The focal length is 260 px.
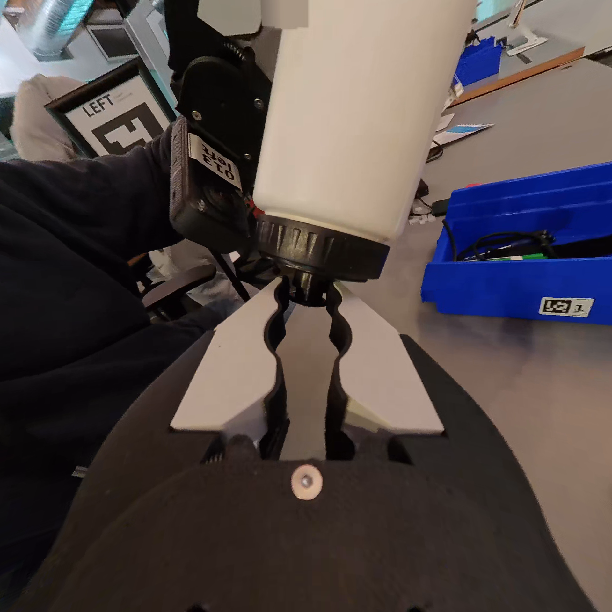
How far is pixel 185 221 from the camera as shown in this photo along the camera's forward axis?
139 mm

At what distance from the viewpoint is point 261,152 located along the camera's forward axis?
109 millimetres

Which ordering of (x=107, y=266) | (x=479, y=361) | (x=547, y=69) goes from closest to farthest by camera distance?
(x=479, y=361) < (x=107, y=266) < (x=547, y=69)

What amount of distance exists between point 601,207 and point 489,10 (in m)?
4.892

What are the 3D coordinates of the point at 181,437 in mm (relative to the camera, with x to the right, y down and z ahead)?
(-30, 31, 61)

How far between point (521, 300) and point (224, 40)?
1.217 feet

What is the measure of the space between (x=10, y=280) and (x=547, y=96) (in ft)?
4.968

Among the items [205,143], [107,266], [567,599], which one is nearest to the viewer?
[567,599]

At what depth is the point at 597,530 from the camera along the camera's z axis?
18.9 cm

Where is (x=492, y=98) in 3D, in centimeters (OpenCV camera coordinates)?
(85.3, -95.1, 117.6)

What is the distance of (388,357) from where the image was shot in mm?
83

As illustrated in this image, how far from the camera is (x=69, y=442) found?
24.6cm

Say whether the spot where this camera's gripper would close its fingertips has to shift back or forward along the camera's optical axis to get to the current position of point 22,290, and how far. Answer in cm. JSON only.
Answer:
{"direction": "forward", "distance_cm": 11.0}

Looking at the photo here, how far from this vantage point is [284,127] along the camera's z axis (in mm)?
99

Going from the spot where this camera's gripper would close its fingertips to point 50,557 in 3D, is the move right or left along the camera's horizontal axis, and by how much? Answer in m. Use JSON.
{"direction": "left", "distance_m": 0.044}

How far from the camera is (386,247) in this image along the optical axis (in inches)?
4.53

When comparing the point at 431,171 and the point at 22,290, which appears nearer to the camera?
the point at 22,290

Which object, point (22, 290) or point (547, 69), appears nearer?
point (22, 290)

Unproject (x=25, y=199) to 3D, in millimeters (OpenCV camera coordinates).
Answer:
(-327, -124, 299)

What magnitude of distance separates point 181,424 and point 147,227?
41.3cm

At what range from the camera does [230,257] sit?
2.724 ft

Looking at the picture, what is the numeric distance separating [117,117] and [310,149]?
0.823 m

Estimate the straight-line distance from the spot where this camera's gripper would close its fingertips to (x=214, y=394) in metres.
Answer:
0.094

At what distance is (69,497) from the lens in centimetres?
23.7

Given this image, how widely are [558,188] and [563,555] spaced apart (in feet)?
1.431

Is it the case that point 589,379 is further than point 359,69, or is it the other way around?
point 589,379

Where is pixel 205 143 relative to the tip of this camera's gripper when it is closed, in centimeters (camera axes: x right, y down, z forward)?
(-6.9, -9.6, 2.3)
